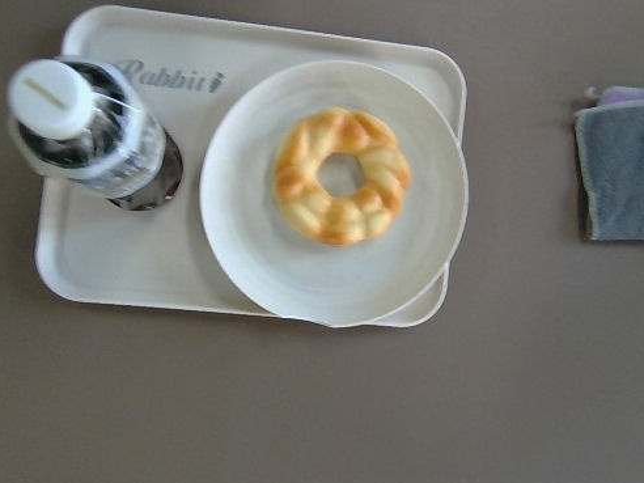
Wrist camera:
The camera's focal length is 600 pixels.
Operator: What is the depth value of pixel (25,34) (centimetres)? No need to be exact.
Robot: 46 cm
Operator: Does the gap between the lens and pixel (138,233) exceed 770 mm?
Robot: No
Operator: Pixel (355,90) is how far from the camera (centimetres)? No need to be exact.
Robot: 47 cm
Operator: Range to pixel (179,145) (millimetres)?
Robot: 466 mm
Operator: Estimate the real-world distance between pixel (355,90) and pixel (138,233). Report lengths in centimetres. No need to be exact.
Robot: 20 cm
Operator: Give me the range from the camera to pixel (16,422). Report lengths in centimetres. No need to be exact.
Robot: 45 cm
